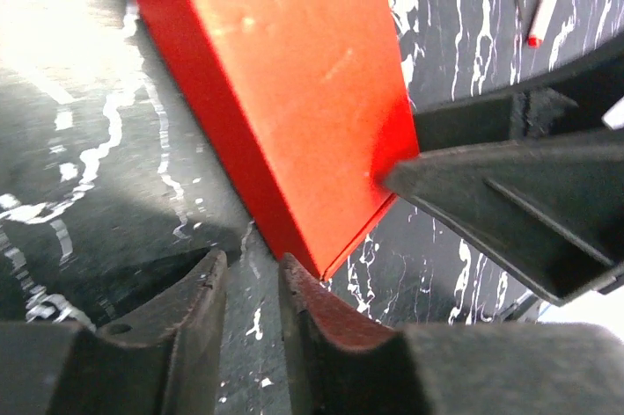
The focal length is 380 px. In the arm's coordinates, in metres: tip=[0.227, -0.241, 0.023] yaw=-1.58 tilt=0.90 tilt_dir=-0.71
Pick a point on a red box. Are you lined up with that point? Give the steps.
Red box: at (285, 65)
Going straight down, the gripper lands at: (236, 253)
Offset right in the picture: about -0.002 m
Offset up in the picture: about 0.070 m
Picture right, in the arm's axes = (cos(yaw), sin(yaw)) = (cos(-1.58), sin(-1.58)) = (-0.009, -1.000)
Picture up, in the arm's axes = (-sin(yaw), cos(yaw)) = (1.000, -0.009)
Move = offset right * picture right + offset up * picture up = -0.002 * (-0.009, -1.000) + 0.070 * (1.000, -0.009) = (0.070, 0.001) m
New position = tip + move = (0.227, -0.241) + (0.070, 0.001) = (0.297, -0.240) m
Distance to move = sqrt(0.070^2 + 0.001^2) = 0.070 m
Lined up (within 0.02 m)? 0.070 >= 0.02, so no
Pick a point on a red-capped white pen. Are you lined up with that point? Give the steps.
Red-capped white pen: at (533, 39)
Going straight down, the gripper lands at: (236, 253)
Offset right in the picture: about 0.275 m
Offset up in the picture: about 0.118 m
Picture right, in the arm's axes = (cos(yaw), sin(yaw)) = (cos(-1.58), sin(-1.58)) = (-0.009, -1.000)
Picture up, in the arm's axes = (-sin(yaw), cos(yaw)) = (1.000, -0.009)
Move = offset right * picture right + offset up * picture up = 0.275 * (-0.009, -1.000) + 0.118 * (1.000, -0.009) = (0.116, -0.276) m
New position = tip + move = (0.227, -0.241) + (0.116, -0.276) = (0.343, -0.517) m
Distance to move = sqrt(0.116^2 + (-0.276)^2) = 0.299 m
Lined up (within 0.02 m)? 0.299 >= 0.02, so no
